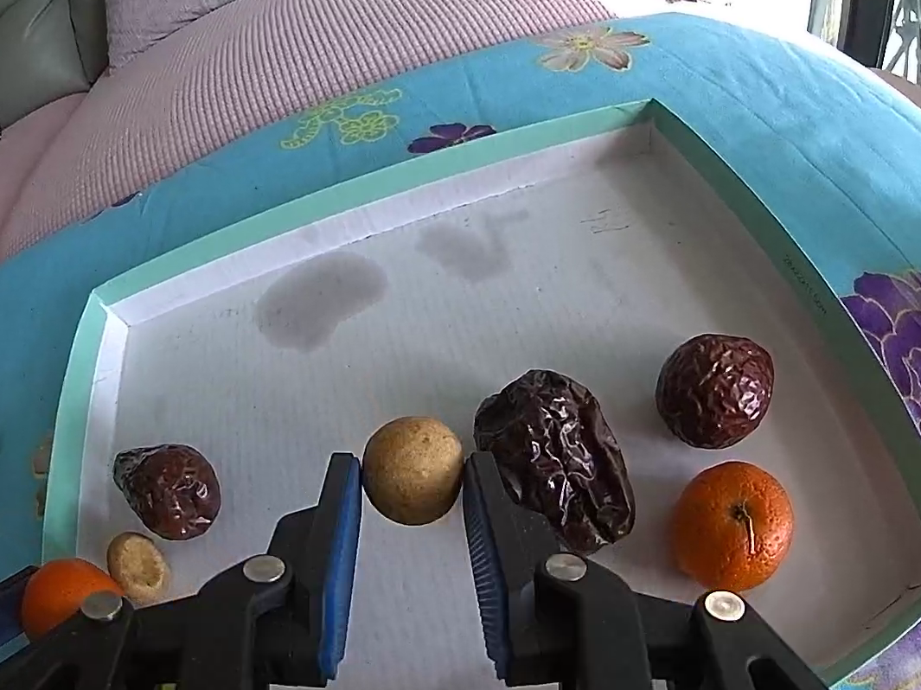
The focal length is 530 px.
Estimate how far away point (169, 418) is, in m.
0.214
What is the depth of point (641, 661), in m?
0.056
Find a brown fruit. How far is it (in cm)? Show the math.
Location: (413, 469)
Endpoints: (413, 417), (413, 526)
Size in the image = 526 - 417 = 109 px
True size ≈ 2.6 cm
Distance from the camera = focal length · true size / size in the image = 530 · 2.6 / 109 = 12.6 cm
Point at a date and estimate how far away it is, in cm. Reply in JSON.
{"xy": [553, 461], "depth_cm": 13.6}
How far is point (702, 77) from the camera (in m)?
0.261
